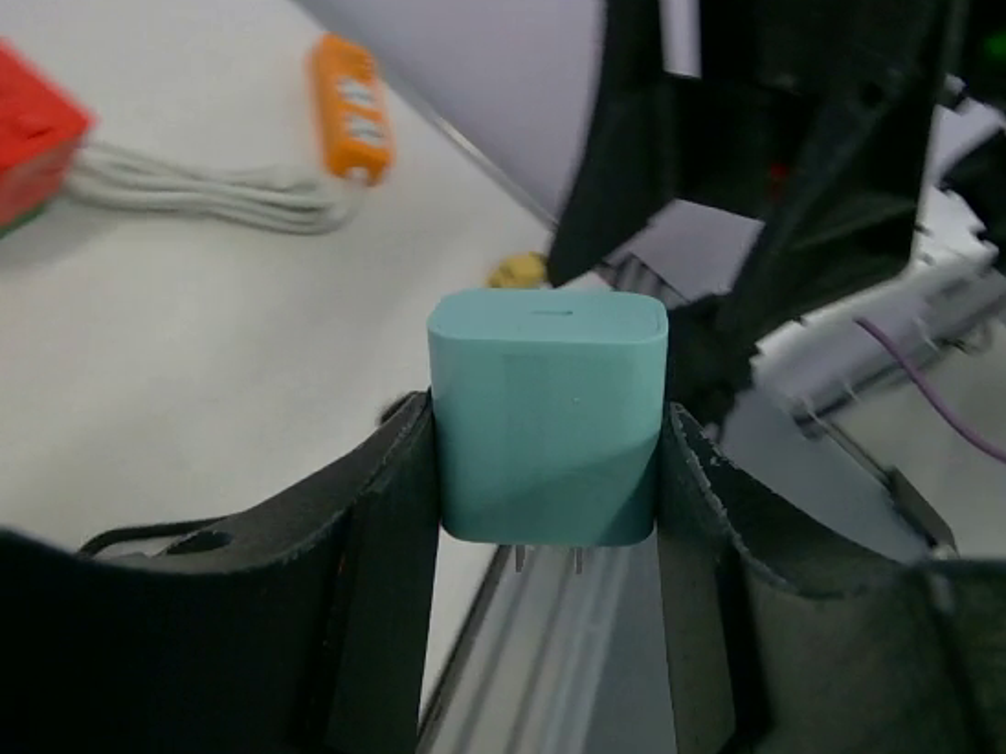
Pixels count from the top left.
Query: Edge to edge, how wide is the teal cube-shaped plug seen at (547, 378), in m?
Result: 0.040 m
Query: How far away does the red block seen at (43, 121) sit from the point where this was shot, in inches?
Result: 12.9 in
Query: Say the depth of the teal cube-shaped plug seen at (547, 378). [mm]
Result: 123 mm
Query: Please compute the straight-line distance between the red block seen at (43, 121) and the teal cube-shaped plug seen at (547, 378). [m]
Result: 0.335 m
